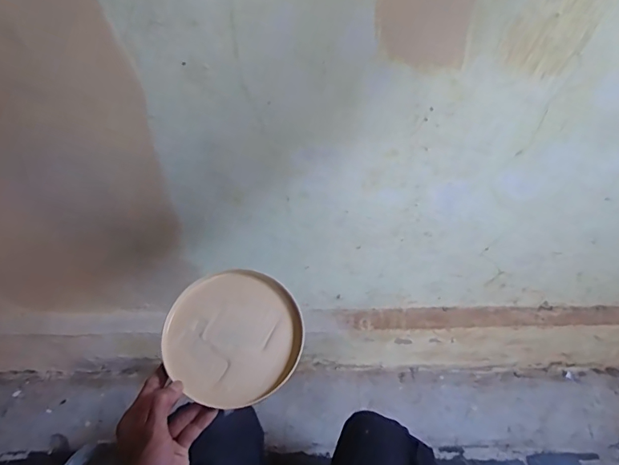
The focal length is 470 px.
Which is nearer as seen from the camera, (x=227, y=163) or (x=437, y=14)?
(x=437, y=14)

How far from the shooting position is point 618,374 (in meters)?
1.021

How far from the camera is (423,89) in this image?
48.5cm

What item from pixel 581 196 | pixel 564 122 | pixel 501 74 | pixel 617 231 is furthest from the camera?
pixel 617 231

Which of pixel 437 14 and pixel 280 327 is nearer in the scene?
pixel 437 14

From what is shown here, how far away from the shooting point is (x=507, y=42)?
44.0 cm

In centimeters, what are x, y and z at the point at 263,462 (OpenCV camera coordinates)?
(-7.2, 35.9, 72.7)

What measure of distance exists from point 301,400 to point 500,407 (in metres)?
0.418

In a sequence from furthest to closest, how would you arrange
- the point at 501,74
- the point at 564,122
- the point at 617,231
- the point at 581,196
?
1. the point at 617,231
2. the point at 581,196
3. the point at 564,122
4. the point at 501,74

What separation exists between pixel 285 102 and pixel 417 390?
0.732m

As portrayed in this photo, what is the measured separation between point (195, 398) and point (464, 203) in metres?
0.423

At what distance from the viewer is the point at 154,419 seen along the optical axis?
44.0cm

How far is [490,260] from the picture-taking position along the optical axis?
763 millimetres

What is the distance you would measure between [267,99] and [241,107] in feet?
0.104

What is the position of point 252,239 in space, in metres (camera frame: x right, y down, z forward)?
(-0.086, 0.010, 0.713)

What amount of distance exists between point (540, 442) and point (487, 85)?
0.788 m

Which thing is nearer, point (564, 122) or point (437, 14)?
point (437, 14)

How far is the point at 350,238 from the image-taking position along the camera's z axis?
0.715 metres

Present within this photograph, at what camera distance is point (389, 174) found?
1.948ft

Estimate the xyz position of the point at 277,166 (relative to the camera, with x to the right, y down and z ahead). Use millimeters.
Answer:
(-40, -82, 580)

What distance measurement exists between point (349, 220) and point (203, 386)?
1.014ft

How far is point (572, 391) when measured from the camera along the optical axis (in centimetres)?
100.2

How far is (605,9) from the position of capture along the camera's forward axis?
414mm
